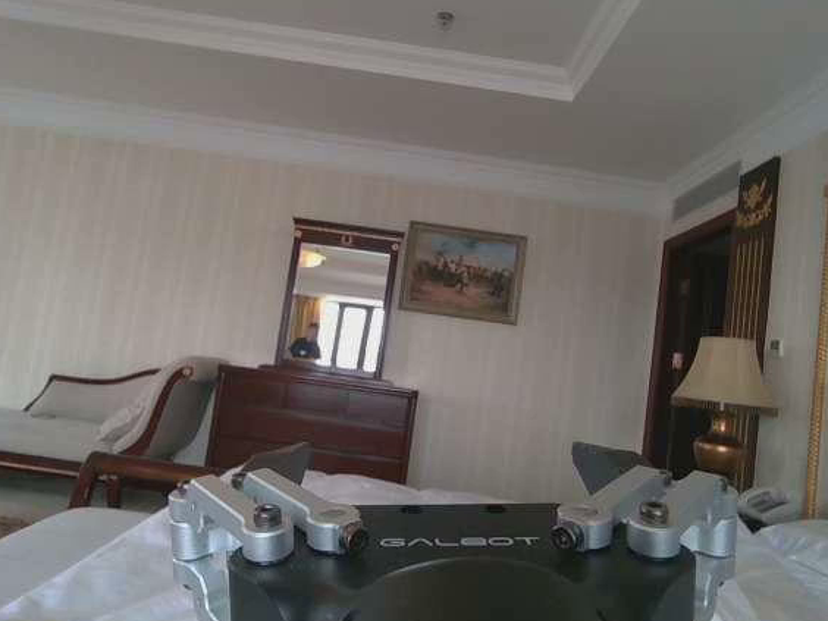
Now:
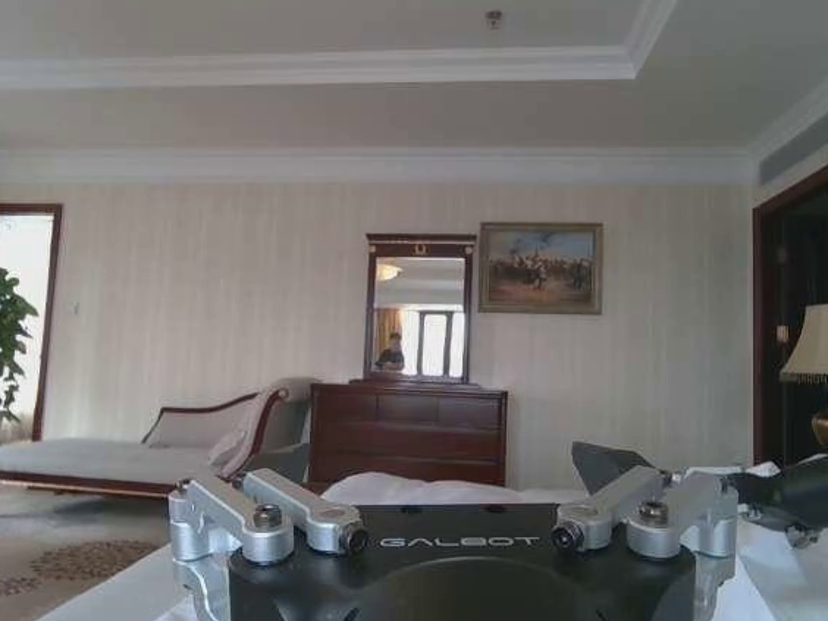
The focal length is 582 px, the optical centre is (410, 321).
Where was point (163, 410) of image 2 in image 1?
[53, 378]
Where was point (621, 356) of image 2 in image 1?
[530, 366]
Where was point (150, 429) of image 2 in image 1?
[35, 397]
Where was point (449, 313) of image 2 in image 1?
[370, 308]
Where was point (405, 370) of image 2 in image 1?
[319, 361]
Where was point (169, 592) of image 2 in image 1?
[35, 573]
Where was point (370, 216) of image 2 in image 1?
[299, 200]
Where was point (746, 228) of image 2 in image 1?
[656, 258]
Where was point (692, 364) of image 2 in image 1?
[594, 381]
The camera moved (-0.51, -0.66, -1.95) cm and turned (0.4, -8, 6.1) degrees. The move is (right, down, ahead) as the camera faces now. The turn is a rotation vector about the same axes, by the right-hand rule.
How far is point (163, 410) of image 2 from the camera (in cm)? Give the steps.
Same point in image 1: (53, 378)
Lens distortion: small
Without the rotation = (53, 378) rotated by (-0.4, 8, -6.1) degrees = (164, 409)
Disparity in x = 164 − 163 = 1 px, too small to triangulate
Depth by eye ≈ 396.9 cm
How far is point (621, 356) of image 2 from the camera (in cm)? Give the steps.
Same point in image 1: (530, 366)
Lens distortion: small
Without the rotation = (530, 366) rotated by (-0.4, 8, -6.1) degrees = (622, 354)
Disparity in y = 354 − 356 = -2 px, too small to triangulate
Depth by eye ≈ 377.8 cm
